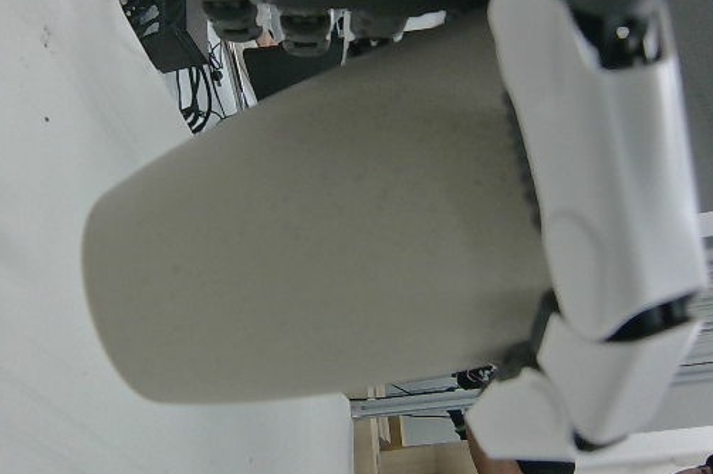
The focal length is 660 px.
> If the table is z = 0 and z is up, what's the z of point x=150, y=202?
around 20.3 centimeters
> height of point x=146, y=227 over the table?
around 20.2 centimeters
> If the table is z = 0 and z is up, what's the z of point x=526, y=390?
around 26.7 centimeters
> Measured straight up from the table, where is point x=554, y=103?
around 27.4 centimeters
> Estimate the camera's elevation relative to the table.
around 25.9 centimeters
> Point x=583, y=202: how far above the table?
around 27.5 centimeters
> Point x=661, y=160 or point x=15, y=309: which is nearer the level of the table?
point x=15, y=309
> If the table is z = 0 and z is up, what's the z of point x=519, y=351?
around 26.8 centimeters
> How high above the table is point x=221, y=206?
around 22.0 centimeters
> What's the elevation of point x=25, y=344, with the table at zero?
around 0.0 centimeters
